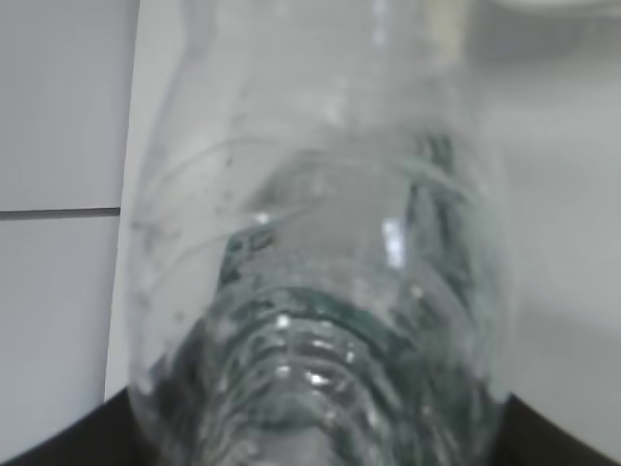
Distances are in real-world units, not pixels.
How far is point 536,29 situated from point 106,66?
1.062 ft

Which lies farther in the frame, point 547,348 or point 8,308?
point 8,308

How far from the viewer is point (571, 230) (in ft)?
0.64

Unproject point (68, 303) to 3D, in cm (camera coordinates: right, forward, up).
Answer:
(-20.8, 41.3, -7.4)

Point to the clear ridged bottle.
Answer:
(319, 291)

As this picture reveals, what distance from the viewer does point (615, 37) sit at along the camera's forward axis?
7.20 inches

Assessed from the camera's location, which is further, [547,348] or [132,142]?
[132,142]

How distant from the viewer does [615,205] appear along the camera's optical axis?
0.606 feet

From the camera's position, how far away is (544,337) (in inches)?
7.97

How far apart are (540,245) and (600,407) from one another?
0.07 meters

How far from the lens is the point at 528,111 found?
204 mm

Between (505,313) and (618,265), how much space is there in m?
0.05

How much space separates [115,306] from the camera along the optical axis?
16.94 inches

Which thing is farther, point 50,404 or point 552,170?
point 50,404

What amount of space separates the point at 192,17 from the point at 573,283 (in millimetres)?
301

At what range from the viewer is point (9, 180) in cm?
35.2

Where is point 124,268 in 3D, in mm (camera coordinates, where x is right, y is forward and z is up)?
(-161, 416, -45)

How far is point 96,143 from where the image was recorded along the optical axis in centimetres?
39.6
